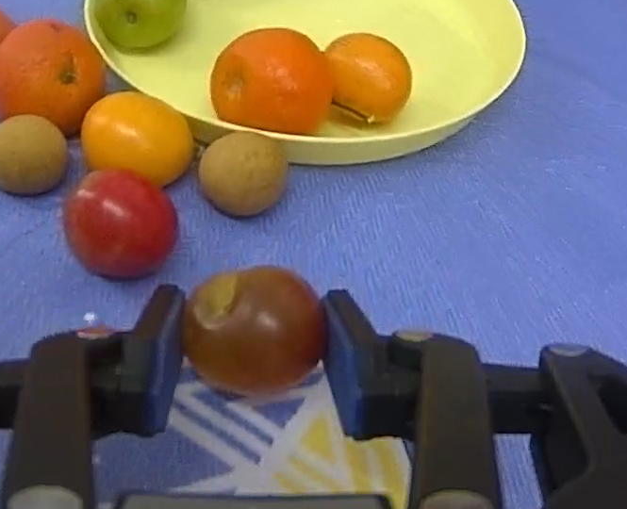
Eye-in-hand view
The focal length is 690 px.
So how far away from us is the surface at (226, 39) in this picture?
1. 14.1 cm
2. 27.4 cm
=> 2.
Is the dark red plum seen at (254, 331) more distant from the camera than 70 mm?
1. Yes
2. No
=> 1.
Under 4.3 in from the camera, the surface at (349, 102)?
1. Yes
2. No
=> 2.
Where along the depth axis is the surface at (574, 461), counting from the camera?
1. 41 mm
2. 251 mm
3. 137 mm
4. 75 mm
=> 4.
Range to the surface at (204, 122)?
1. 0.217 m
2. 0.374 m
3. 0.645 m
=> 1.
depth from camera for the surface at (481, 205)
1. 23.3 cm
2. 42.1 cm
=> 1.
